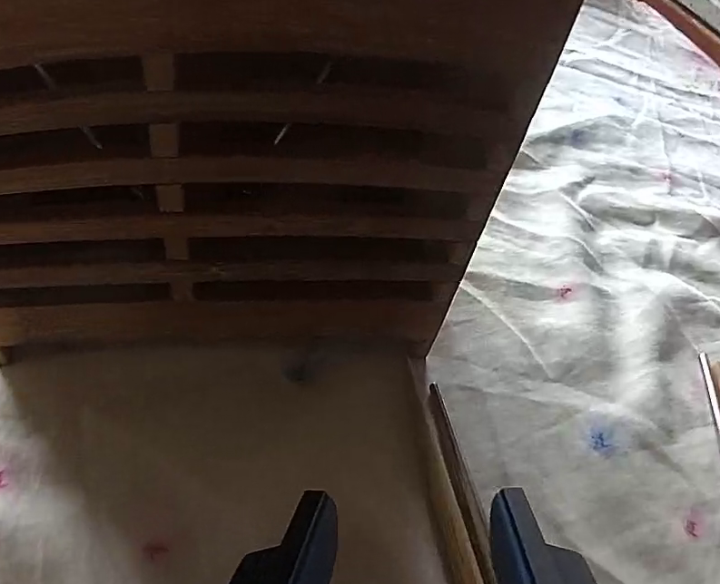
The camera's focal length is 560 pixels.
- how far away is point <667, 178> from the camera in this shot
- roughly 273 millimetres
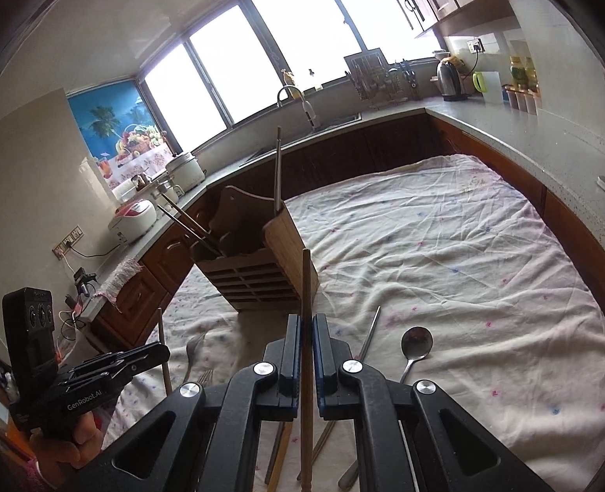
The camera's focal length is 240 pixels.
- how far away is point <237, 167> from the camera in this shot
- roughly 1478 millimetres
